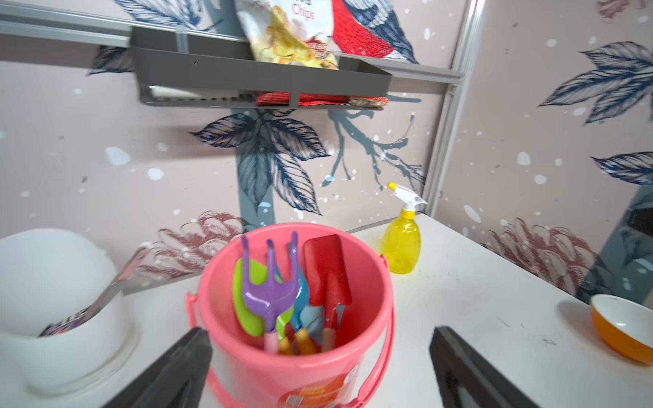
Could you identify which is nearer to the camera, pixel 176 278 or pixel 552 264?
pixel 176 278

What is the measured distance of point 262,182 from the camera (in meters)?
0.58

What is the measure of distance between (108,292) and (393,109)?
2.388 ft

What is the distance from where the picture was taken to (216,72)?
29.7cm

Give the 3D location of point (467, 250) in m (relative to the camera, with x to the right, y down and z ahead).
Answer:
(0.386, 0.120, 0.669)

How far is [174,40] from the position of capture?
349 millimetres

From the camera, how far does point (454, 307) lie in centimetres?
48.8

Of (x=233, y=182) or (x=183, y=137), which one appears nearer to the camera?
(x=183, y=137)

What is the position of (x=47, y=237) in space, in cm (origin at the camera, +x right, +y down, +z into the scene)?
(-36.5, 4.1, 30.7)

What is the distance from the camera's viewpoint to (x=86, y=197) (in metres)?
0.41

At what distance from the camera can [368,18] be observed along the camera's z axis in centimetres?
56.0

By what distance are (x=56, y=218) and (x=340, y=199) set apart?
0.60 m

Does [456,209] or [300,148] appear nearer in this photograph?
[300,148]

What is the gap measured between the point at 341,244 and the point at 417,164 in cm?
62.4

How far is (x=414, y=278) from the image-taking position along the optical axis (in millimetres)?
555

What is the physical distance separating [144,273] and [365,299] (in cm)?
47.1

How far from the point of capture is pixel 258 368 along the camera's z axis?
0.596 feet

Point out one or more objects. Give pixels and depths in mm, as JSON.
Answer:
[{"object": "green spade", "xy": [243, 307], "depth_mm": 310}, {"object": "purple fork", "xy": [267, 291], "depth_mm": 305}, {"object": "light-blue trowel", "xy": [310, 316], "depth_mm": 355}, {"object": "red square shovel", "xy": [326, 268], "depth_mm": 358}]
